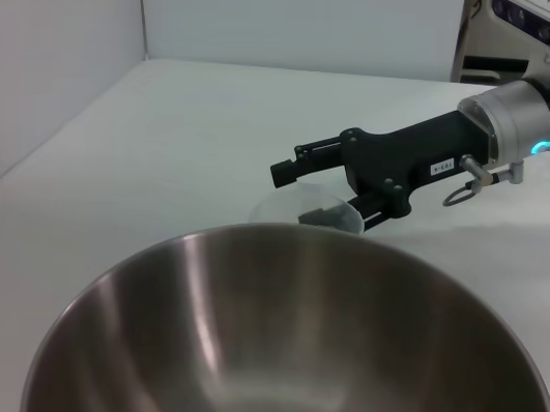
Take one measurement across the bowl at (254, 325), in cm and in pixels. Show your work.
Actual size ≈ 21.4 cm
Edges: (53, 325), (504, 325)
Size in pixels = 504 - 53 = 451 px
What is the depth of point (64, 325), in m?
0.305
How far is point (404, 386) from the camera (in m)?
0.349
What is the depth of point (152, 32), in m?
0.861
